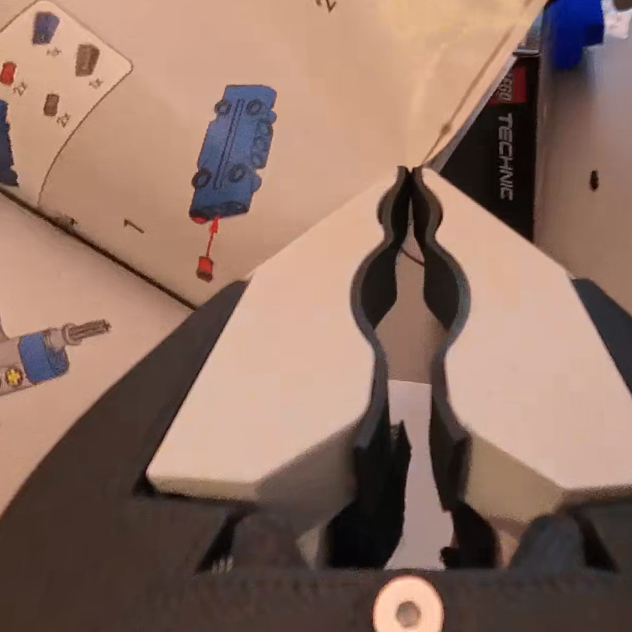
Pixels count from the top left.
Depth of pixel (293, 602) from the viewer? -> 56 mm
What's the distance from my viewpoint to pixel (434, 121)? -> 136 mm
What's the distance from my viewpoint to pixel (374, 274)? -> 100 mm
